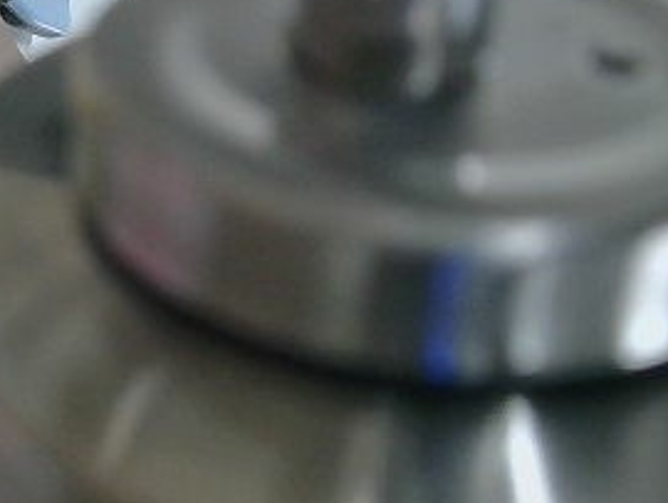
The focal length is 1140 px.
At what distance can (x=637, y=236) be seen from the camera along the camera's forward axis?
5.21 inches

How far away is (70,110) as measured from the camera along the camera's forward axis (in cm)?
15.9

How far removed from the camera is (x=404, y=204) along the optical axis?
128mm

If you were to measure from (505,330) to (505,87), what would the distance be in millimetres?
40

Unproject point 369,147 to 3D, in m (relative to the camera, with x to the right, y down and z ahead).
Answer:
(0.004, -0.012, 0.137)

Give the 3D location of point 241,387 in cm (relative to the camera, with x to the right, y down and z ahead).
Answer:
(-1.0, 1.5, 12.2)

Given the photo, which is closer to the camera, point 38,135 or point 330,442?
point 330,442

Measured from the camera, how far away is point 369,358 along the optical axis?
125 millimetres

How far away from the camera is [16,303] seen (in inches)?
5.15

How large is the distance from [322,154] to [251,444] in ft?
0.119

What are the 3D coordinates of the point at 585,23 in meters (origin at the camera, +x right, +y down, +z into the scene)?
(0.036, -0.033, 0.172)

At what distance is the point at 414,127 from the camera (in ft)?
0.462

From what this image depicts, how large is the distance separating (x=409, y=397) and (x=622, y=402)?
2.4 cm

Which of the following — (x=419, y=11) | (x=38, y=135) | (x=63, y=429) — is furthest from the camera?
(x=38, y=135)

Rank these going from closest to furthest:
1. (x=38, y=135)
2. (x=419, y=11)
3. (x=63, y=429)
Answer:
(x=63, y=429) < (x=419, y=11) < (x=38, y=135)

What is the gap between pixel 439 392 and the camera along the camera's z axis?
126 millimetres

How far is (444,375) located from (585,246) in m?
0.021

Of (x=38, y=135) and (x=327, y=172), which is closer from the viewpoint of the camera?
(x=327, y=172)

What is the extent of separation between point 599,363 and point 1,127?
0.090 m

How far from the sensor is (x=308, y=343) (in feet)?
0.412

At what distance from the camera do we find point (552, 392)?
13.0 cm

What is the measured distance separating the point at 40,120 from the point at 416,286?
0.223ft
